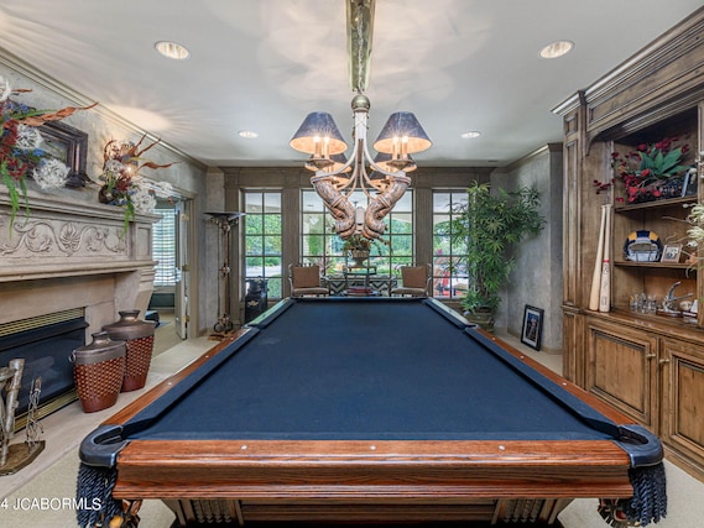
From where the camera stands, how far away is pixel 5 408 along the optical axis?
2047 millimetres

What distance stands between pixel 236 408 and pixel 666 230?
3124mm

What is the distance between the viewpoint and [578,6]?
5.58 ft

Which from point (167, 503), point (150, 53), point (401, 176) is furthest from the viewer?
point (150, 53)

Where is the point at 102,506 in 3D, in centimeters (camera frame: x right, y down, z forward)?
(-57, 55, 78)

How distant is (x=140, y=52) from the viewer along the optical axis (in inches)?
85.2

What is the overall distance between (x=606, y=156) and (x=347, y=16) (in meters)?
2.35

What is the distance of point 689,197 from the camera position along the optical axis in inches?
79.1

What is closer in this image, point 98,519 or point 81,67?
point 98,519

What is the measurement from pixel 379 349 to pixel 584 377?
6.74 feet

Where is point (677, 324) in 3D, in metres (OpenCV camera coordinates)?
(2.04, 0.38, 2.06)

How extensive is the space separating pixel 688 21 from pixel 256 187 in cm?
478

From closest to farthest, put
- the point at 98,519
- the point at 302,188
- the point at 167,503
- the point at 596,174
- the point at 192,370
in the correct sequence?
1. the point at 98,519
2. the point at 167,503
3. the point at 192,370
4. the point at 596,174
5. the point at 302,188

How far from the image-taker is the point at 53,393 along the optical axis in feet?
8.68

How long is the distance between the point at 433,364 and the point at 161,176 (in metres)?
3.88

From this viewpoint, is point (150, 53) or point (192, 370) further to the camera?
point (150, 53)

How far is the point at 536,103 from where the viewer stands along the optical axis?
9.41 ft

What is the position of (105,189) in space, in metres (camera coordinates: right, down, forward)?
(-2.07, -0.62, 2.87)

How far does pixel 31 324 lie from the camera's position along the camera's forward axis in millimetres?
2478

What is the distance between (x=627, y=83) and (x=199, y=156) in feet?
15.0

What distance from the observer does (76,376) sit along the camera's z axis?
2545mm

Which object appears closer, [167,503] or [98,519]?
[98,519]

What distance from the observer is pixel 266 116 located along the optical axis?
3172mm
